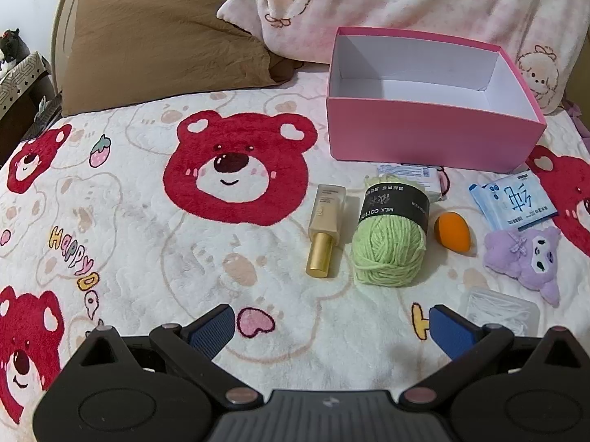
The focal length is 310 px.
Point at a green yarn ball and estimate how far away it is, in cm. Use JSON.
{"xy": [388, 245], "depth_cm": 28.5}
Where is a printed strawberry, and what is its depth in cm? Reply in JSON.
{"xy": [100, 151], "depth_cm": 45.0}
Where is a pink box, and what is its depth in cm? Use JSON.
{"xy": [460, 118], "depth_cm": 30.7}
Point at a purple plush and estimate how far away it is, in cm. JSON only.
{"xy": [526, 256], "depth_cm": 31.7}
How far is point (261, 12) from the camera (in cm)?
39.7
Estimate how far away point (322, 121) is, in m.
0.455
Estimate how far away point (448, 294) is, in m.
0.322
